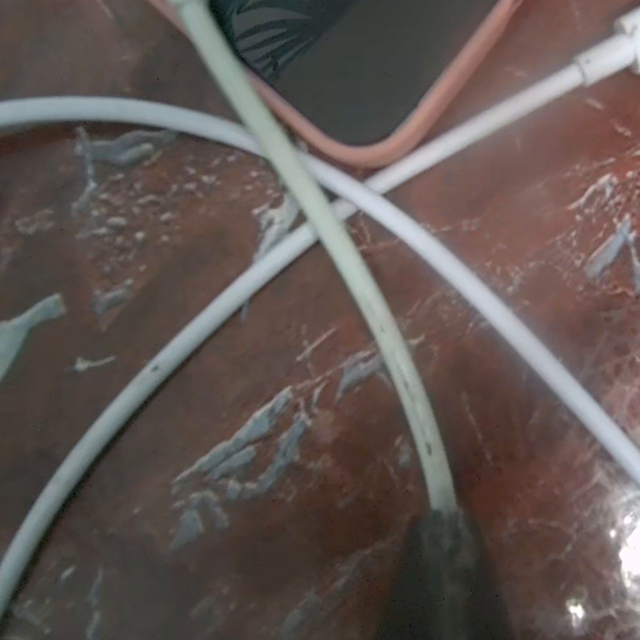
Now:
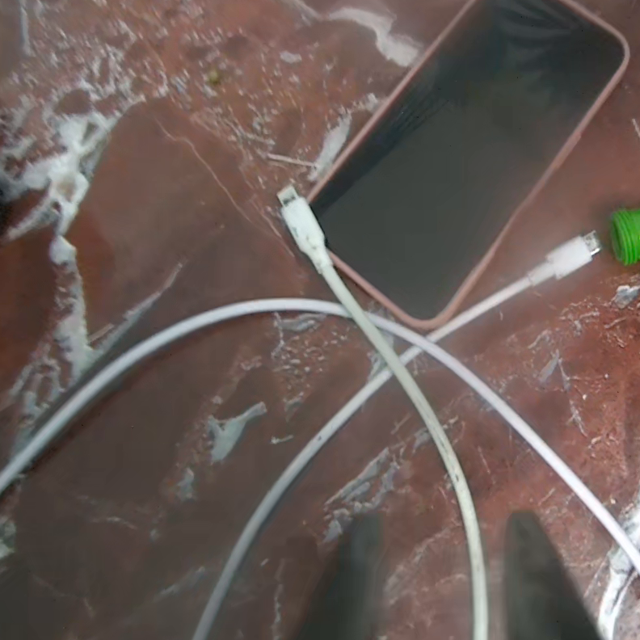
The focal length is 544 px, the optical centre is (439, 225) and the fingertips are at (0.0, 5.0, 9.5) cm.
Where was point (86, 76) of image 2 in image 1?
out of view
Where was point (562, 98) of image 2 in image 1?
out of view
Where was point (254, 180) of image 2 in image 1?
out of view
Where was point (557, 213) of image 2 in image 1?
out of view
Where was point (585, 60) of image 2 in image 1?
out of view
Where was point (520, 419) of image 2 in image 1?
[542, 346]
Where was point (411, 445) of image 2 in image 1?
[335, 384]
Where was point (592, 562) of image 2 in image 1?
out of view
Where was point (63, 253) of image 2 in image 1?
out of view
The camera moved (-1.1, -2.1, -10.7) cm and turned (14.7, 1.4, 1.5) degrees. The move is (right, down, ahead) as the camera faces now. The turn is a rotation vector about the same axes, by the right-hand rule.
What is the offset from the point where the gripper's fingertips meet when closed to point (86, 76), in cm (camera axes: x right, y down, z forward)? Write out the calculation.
Match in image 1: out of view, so can't triangulate
Depth by eye ~ 25.4 cm
Right of the camera ~ -16.6 cm
Down from the camera ~ -6.5 cm
From the fingertips = (right, down, depth) - fingertips = (-16.6, -6.5, 25.4) - (0.0, 5.0, 9.5) = (-16.6, -11.5, 15.9) cm
Between the fingers? no
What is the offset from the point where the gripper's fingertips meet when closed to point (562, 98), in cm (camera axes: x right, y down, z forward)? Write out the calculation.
Match in image 1: out of view, so can't triangulate
Depth by eye ~ 23.3 cm
Right of the camera ~ 5.3 cm
Down from the camera ~ -5.1 cm
From the fingertips = (right, down, depth) - fingertips = (5.3, -5.1, 23.3) - (0.0, 5.0, 9.5) = (5.3, -10.1, 13.8) cm
Between the fingers? no
